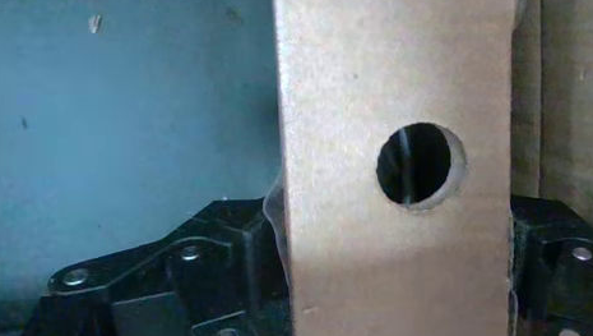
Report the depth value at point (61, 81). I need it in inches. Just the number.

9.2

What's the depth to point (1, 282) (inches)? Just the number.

9.9

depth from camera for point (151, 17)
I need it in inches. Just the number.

9.0

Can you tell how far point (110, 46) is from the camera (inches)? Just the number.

9.1

